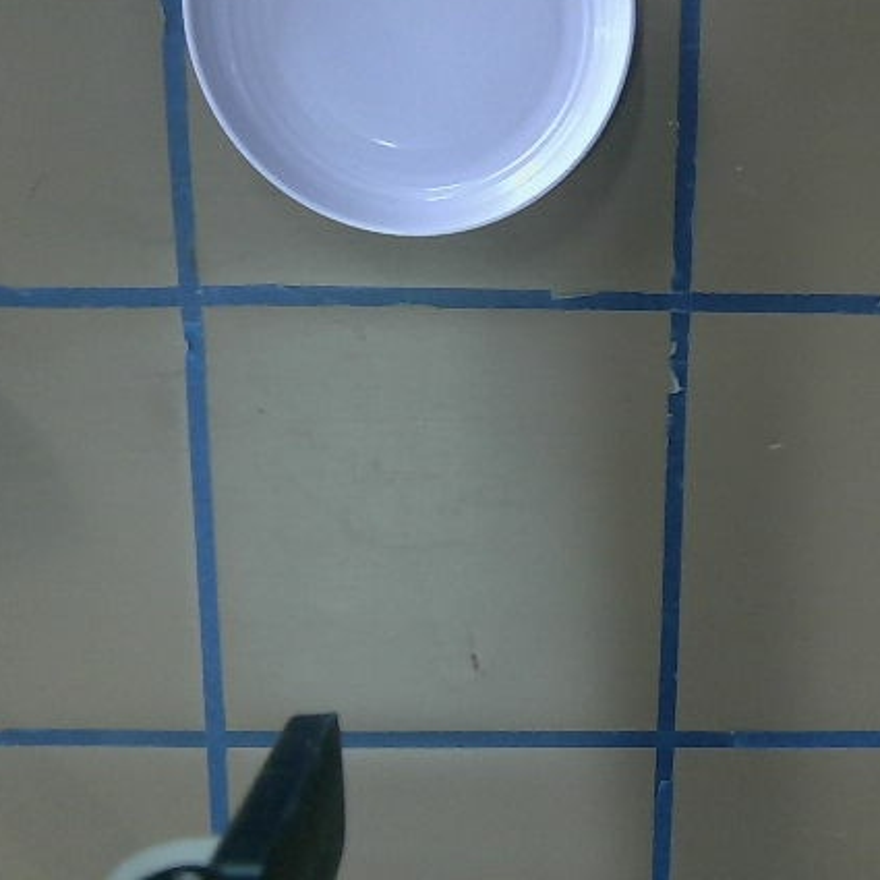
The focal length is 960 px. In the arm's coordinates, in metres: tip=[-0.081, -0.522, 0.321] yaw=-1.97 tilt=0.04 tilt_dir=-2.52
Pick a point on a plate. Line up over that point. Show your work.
Plate: pixel (413, 50)
Spot straight below the gripper: (559, 411)
Error right in the image ≈ -0.065 m
Error up in the image ≈ 0.175 m
Image right, in the arm's axes = (cos(yaw), sin(yaw)) = (cos(-1.97), sin(-1.97)) = (-0.389, -0.921)
Image up, in the arm's axes = (-sin(yaw), cos(yaw)) = (0.921, -0.389)
Move = error right × image right + error up × image up = -0.065 × (-0.389, -0.921) + 0.175 × (0.921, -0.389) = (0.186, -0.008) m
Goal = tip + move = (-0.081, -0.522) + (0.186, -0.008) = (0.105, -0.530) m
Distance to move = √(0.186² + (-0.008)²) = 0.186 m
Already lined up (within 0.02 m)? 0.186 ≥ 0.02, so no
